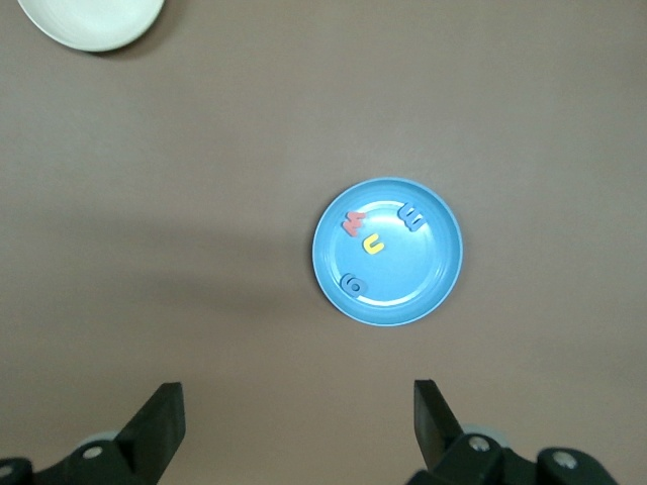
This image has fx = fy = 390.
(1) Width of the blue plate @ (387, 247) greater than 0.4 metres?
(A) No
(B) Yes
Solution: (A) No
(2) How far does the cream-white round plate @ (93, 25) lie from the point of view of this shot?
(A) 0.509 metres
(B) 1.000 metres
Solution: (A) 0.509 metres
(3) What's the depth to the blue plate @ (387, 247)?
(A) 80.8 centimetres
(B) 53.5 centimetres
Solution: (B) 53.5 centimetres
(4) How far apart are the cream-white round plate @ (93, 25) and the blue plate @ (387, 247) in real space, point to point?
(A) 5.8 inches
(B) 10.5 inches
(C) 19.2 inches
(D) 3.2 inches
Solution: (C) 19.2 inches
